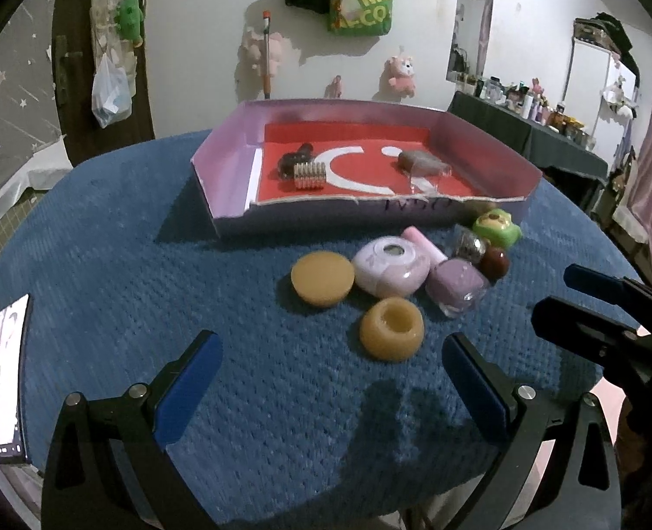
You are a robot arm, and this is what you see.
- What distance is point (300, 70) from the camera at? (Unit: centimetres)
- About 114.0 cm.
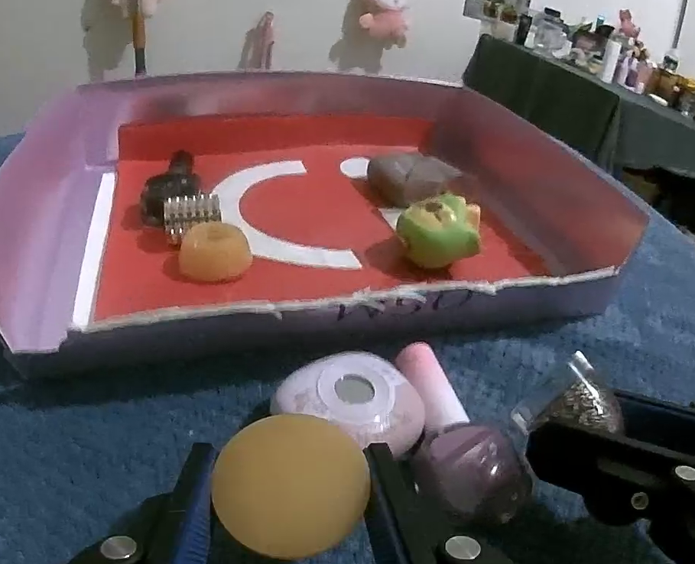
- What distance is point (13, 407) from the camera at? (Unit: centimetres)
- About 14.7 cm.
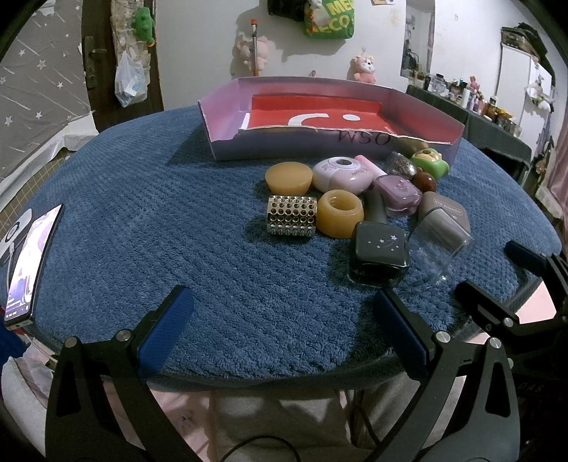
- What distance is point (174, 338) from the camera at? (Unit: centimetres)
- About 8.2 cm.
